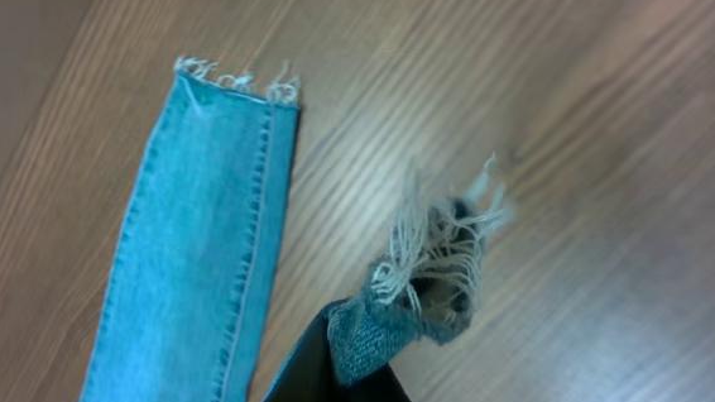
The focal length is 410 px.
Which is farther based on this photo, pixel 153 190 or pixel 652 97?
pixel 153 190

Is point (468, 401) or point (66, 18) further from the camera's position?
point (66, 18)

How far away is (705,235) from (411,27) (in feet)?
0.806

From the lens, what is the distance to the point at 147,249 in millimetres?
375

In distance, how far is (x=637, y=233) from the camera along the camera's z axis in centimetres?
29.0

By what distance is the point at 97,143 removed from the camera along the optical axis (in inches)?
14.75

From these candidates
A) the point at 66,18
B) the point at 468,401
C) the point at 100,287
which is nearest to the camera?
the point at 468,401

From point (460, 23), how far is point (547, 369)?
0.263 metres

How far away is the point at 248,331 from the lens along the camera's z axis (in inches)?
14.24

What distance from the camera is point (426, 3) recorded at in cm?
30.2

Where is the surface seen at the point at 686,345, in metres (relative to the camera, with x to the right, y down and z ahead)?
(0.225, 0.099, 0.292)

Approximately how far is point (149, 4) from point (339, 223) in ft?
0.840

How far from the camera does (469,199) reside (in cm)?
31.0

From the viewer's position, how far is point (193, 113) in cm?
34.9

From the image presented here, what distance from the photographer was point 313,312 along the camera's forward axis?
0.347m

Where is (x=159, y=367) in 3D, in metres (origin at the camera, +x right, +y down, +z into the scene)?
(-0.190, 0.160, 0.386)

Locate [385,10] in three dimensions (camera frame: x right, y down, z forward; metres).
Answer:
(0.021, -0.144, 0.308)

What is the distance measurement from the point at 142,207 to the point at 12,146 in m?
0.159

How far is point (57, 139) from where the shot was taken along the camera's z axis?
1.261 ft

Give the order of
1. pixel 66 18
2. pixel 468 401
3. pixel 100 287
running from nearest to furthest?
pixel 468 401 → pixel 66 18 → pixel 100 287

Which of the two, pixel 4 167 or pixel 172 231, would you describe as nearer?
pixel 172 231

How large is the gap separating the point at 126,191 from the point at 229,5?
7.63 inches

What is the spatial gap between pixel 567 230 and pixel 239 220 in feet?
0.843
